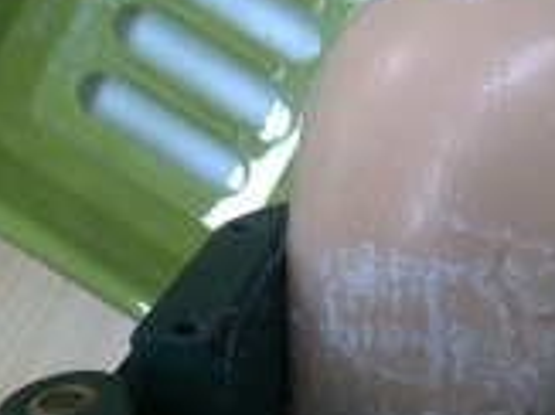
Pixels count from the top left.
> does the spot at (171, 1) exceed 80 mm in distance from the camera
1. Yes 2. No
1. Yes
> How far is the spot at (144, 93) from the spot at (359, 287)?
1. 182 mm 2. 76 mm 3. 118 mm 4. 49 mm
3. 118 mm
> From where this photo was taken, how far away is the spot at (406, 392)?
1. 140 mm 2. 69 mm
2. 69 mm
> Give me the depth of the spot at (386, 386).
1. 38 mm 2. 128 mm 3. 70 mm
3. 70 mm
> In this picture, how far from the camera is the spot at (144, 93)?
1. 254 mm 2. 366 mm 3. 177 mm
3. 177 mm
